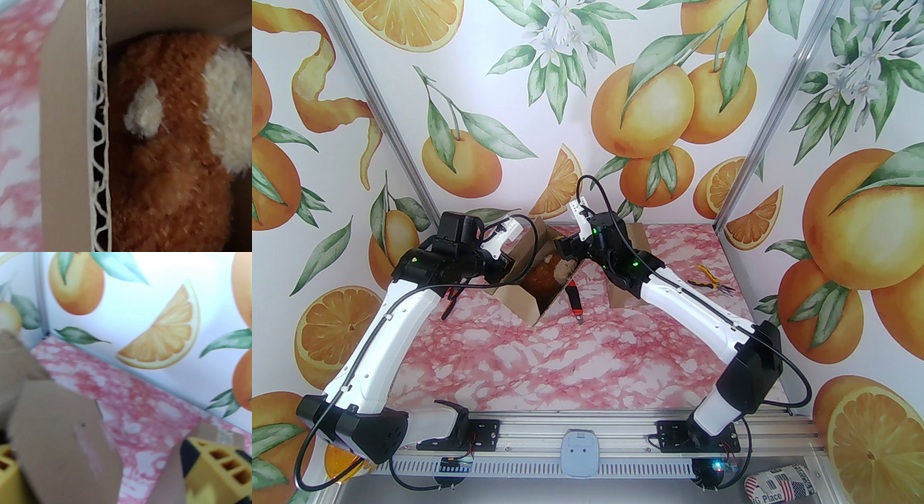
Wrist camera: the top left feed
### Give me the depth of the point at 1,86. I need it in millimetres. Just the number.
469

### What's the depth to the point at 21,45 in millimetres? Just the number.
493

### Find the distance between the plush toy located at 173,179 and the camera. I need it in millimetres. Just the number.
206

### Out of the point at 92,4 and the point at 4,168, which is closer in?
point at 92,4

### Report the depth value at the point at 248,106. I need it in millimetres. Just the number.
213

### i need the depth for the point at 47,12
I need it in millimetres. Just the number.
516

### What's the depth to the point at 144,241 in millimetres? Just the number.
207

